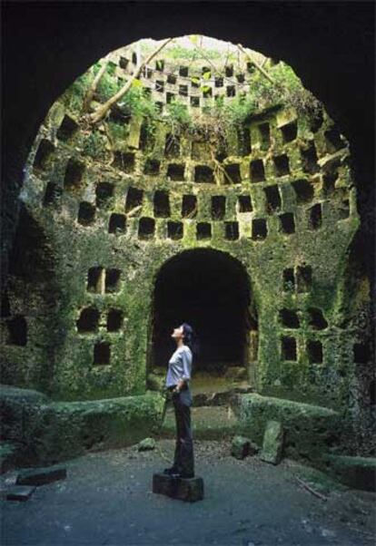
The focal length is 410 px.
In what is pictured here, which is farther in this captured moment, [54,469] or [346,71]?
[54,469]

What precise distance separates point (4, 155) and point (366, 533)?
655cm

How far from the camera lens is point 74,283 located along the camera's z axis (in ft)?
32.7

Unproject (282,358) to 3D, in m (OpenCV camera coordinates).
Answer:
(2.47, 2.23, 10.73)

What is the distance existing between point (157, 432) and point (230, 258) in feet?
16.5

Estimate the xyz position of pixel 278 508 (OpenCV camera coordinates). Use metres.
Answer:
(1.41, 3.69, 6.45)

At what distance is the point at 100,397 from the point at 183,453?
4407 millimetres

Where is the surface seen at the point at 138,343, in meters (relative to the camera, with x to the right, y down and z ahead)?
(-1.30, 1.85, 10.82)

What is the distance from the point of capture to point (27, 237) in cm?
935

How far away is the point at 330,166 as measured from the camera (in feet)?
33.2

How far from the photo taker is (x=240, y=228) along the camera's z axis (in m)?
11.7

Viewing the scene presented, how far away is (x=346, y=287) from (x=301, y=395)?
9.41ft

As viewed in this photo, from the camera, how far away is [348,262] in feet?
31.1

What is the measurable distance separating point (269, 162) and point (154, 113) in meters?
3.55

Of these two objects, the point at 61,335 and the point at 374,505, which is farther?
the point at 61,335

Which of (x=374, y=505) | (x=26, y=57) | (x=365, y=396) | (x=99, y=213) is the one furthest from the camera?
(x=99, y=213)

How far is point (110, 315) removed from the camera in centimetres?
1083

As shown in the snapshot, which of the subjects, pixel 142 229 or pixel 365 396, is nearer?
pixel 365 396

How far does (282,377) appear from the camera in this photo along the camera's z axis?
10.5 metres

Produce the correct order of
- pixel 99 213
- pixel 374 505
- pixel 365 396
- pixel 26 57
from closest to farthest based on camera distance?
pixel 26 57, pixel 374 505, pixel 365 396, pixel 99 213

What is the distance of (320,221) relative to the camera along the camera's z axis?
10516mm

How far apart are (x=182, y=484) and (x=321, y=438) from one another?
419 cm

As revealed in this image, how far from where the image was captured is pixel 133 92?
1138 cm
